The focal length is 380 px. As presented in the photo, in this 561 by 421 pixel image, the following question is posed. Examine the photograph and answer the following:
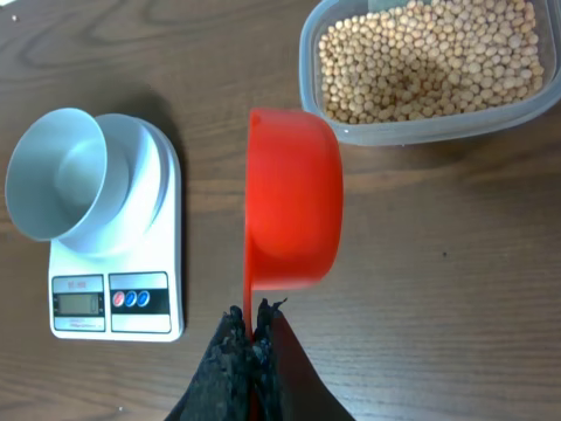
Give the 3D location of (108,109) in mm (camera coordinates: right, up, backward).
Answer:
(-197, 116, -415)

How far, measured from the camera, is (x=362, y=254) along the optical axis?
30.9 centimetres

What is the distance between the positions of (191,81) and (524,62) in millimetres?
284

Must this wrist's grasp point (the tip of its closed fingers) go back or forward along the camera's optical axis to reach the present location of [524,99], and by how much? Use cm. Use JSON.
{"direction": "forward", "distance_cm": 13.7}

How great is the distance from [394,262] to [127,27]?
391mm

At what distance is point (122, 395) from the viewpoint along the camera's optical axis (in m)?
0.345

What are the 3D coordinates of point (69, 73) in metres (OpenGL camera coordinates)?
(-0.263, 0.171, -0.445)

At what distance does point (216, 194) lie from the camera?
0.355m

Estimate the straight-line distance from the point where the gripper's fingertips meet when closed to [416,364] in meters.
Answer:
0.232

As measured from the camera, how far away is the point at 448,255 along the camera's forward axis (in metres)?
0.293

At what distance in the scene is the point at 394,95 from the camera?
0.906 feet

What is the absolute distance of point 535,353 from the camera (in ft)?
0.878

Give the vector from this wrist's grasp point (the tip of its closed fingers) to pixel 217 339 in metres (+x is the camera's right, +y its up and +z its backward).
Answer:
(-0.004, 0.005, 0.010)

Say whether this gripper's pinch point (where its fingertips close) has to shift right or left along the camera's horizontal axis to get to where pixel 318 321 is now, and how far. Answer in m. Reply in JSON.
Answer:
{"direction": "right", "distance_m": 0.040}

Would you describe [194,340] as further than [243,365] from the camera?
Yes

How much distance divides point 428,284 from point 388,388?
0.269 ft

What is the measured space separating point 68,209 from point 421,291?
32.5 cm

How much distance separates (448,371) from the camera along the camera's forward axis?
0.279m

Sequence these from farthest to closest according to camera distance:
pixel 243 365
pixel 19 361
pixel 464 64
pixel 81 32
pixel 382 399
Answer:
pixel 81 32 → pixel 19 361 → pixel 382 399 → pixel 464 64 → pixel 243 365

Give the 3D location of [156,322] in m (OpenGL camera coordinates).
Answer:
(-0.112, -0.100, -0.332)

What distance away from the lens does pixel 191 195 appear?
36.3 cm

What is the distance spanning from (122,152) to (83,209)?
0.074 meters

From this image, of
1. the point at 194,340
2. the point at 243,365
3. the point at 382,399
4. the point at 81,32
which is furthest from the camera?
the point at 81,32

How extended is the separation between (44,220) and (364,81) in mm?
302

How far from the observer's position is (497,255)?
11.19 inches

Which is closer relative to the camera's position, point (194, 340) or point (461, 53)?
point (461, 53)

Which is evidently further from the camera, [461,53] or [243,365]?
[461,53]
